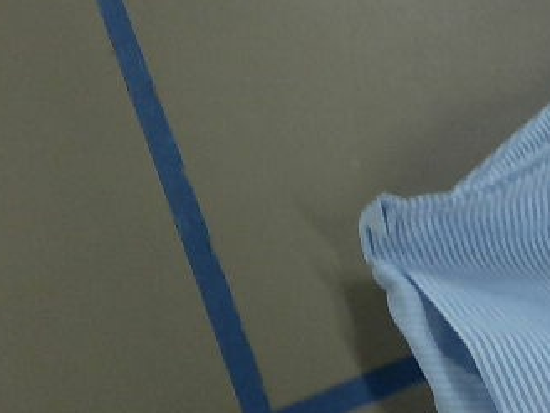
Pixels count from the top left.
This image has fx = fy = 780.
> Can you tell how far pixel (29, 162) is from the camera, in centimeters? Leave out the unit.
29.8
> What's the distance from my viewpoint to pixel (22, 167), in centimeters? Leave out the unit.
29.7
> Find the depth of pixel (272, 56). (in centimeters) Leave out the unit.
31.3
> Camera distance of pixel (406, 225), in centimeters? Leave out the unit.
26.2
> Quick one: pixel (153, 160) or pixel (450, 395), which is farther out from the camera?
pixel (153, 160)
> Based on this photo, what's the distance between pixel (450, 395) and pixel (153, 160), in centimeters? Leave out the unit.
13.7
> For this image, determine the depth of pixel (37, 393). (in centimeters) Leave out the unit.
26.4
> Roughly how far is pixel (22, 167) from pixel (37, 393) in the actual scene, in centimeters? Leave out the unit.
8.3
